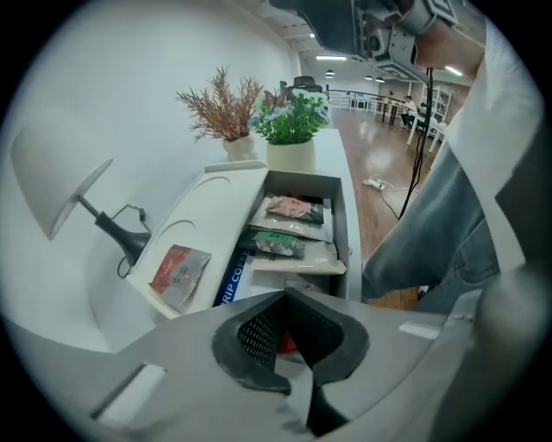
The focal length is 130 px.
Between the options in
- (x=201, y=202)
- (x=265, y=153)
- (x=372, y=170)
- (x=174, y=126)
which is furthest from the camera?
(x=372, y=170)

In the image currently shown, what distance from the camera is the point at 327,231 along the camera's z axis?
0.598 ft

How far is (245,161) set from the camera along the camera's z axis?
214 millimetres

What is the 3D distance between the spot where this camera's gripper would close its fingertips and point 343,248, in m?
0.08

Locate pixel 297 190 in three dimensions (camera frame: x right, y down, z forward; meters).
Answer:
(0.038, -0.059, 0.234)

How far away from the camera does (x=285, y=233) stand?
0.18 meters

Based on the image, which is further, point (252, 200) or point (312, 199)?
point (312, 199)

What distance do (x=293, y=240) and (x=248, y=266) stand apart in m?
0.06

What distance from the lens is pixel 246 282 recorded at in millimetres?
137

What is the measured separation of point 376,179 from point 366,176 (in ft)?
0.45

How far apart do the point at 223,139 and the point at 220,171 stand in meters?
0.18

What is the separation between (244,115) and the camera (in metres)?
0.28

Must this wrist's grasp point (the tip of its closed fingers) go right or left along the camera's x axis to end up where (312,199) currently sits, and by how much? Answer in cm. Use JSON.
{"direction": "right", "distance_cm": 5.7}

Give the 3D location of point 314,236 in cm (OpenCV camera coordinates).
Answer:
(5.1, 2.0, 17.3)

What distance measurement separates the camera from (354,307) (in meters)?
0.07

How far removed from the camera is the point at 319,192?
22.8 cm

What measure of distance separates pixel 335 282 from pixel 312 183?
0.528ft

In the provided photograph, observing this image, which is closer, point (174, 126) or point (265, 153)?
point (265, 153)

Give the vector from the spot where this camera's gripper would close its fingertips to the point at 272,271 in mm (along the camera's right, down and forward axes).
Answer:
(-14, -1, 24)

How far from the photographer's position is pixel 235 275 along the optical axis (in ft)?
0.47

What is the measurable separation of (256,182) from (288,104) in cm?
17.6

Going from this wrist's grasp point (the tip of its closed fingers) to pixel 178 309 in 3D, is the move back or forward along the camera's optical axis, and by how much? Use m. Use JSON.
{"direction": "back", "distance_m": 0.022}

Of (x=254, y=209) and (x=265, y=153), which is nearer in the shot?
(x=254, y=209)

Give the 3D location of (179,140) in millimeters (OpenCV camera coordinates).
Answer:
(-765, -644, 778)

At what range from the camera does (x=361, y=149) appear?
1.81 m

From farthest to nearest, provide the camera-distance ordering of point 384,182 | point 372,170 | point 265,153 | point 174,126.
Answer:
point 372,170
point 384,182
point 174,126
point 265,153

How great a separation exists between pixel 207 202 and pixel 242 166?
0.09 meters
